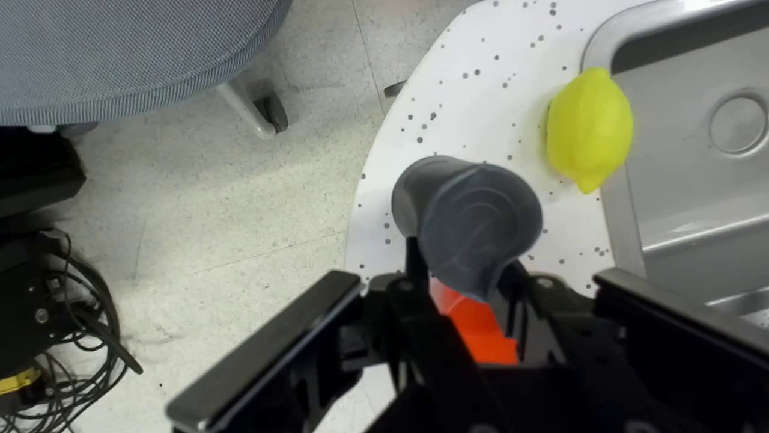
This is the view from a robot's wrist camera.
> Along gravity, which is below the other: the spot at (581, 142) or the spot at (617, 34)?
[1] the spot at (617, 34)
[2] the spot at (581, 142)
[1]
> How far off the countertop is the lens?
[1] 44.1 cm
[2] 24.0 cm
[2]
